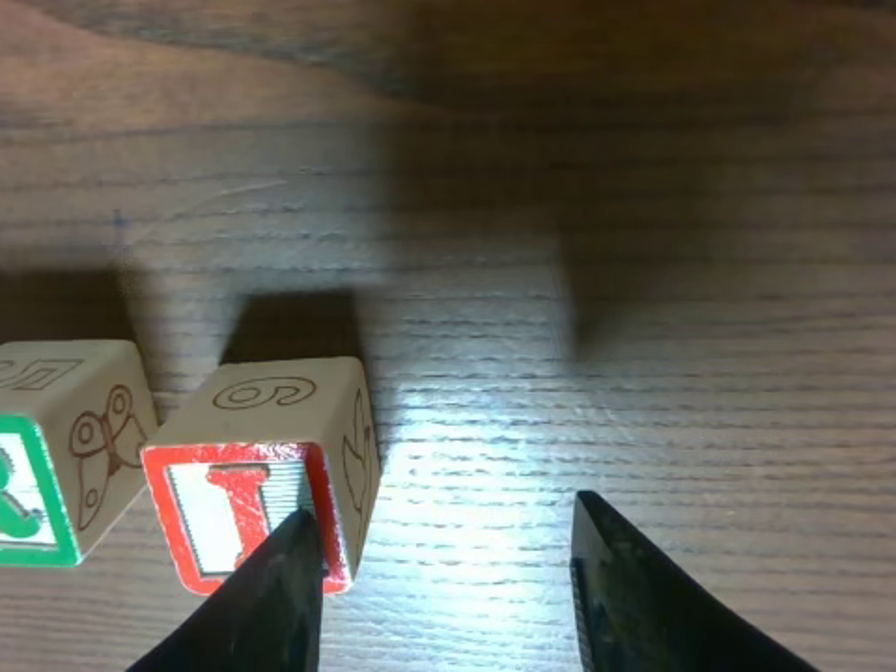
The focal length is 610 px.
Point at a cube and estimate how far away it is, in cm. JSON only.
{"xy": [10, 441], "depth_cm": 9.4}
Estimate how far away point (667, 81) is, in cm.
9.4
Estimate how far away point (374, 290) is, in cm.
11.1
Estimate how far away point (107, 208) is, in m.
0.110
